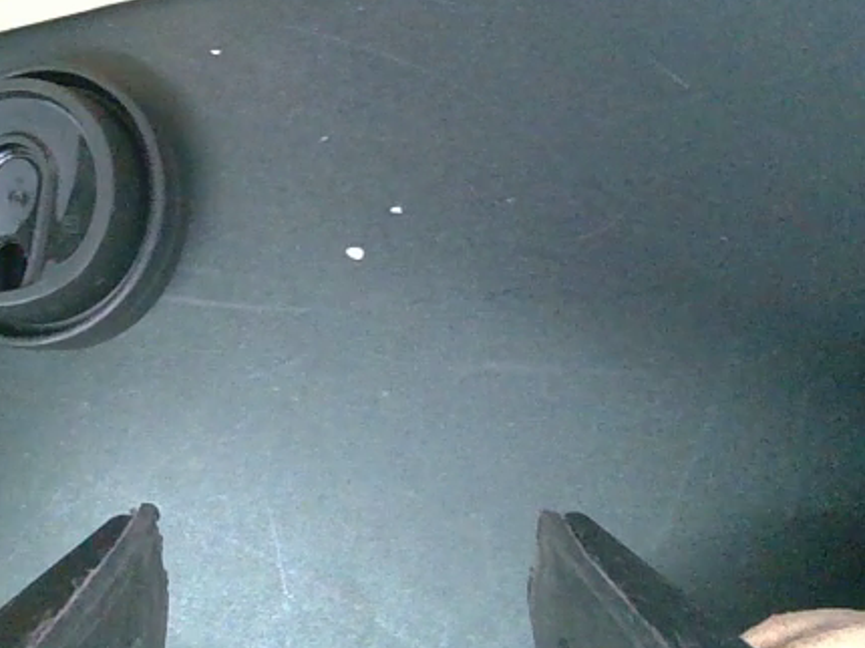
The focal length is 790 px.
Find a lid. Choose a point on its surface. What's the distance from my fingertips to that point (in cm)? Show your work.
Where the fingertips would meet: pixel (348, 552), depth ≈ 9.6 cm
Lid: pixel (43, 206), depth ≈ 22.6 cm
Ahead = object depth - fingertip depth = 22.6 - 9.6 = 13.0 cm
Right of the fingertips ≈ -8.4 cm
Down from the fingertips ≈ -5.4 cm
Distance = sqrt(ahead^2 + right^2 + down^2) = sqrt(13.0^2 + (-8.4)^2 + (-5.4)^2) = 16.4 cm
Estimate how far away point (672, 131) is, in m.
0.214
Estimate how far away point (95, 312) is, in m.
0.233
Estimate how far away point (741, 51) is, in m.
0.211
